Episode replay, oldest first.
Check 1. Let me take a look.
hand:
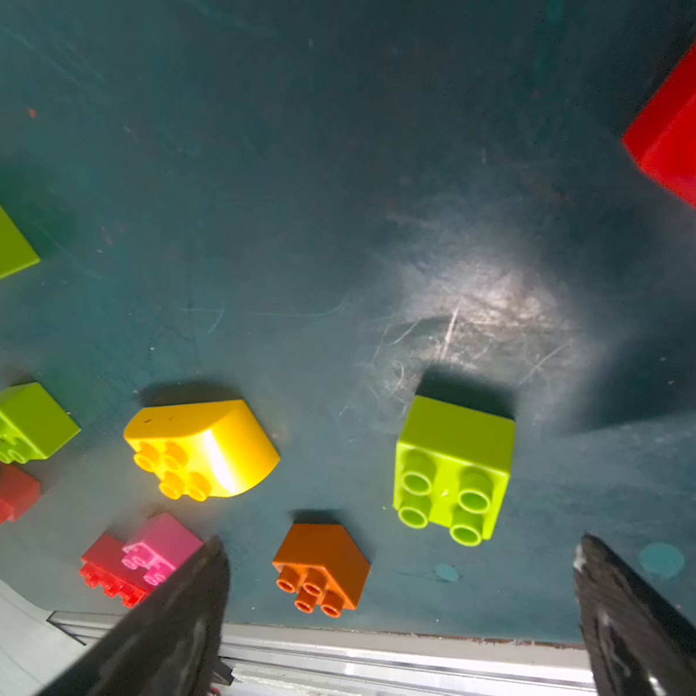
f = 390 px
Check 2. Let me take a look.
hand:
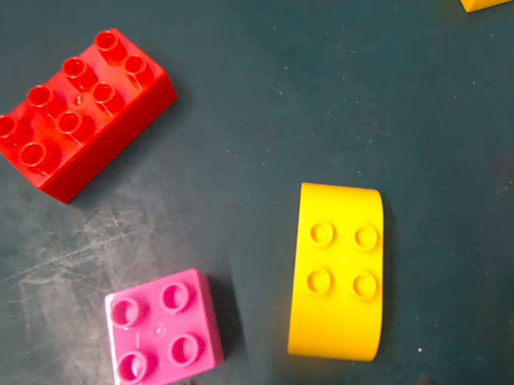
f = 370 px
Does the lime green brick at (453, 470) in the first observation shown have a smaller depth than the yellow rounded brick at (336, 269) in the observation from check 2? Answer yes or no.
Yes

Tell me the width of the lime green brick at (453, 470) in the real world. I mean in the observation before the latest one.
Around 3.1 centimetres

